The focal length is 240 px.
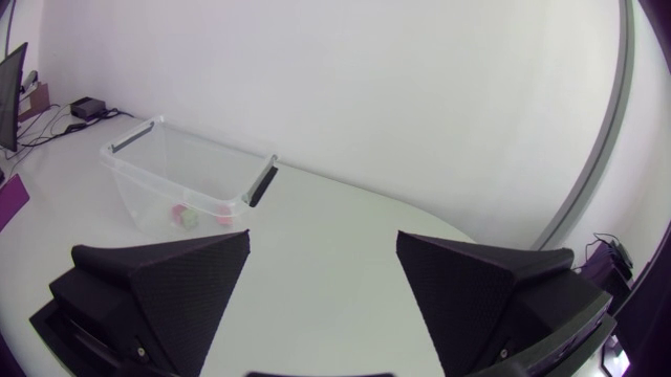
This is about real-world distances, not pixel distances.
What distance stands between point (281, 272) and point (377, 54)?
1.710 feet

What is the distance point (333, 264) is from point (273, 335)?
18.6cm

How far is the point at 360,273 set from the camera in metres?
0.427

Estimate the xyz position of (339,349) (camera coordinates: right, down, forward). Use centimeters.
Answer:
(2.0, 26.0, 29.0)

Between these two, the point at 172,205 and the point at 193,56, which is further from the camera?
the point at 193,56

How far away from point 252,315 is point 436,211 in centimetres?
61.8

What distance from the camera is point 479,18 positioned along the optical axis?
15.89 inches

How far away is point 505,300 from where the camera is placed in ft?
0.134

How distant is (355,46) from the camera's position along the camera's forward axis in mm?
514

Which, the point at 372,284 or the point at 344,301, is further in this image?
the point at 372,284

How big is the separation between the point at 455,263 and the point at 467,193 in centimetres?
70.4

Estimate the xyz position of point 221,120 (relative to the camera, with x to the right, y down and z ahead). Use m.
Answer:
(-0.323, -0.172, 0.676)

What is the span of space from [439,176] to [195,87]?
0.791 metres

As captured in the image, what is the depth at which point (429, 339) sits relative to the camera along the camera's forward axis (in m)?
0.320

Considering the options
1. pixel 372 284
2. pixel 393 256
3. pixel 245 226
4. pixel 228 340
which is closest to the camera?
pixel 228 340

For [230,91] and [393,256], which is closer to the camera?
[393,256]

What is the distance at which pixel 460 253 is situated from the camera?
0.208 feet

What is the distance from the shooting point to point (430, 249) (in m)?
0.082

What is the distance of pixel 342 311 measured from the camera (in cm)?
35.0

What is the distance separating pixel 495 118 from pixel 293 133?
57.5cm

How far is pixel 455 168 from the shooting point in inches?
24.29

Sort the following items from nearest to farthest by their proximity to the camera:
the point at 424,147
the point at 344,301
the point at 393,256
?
the point at 344,301 → the point at 393,256 → the point at 424,147

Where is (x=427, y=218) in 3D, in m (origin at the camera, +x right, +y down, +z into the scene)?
(0.291, 0.121, 0.638)
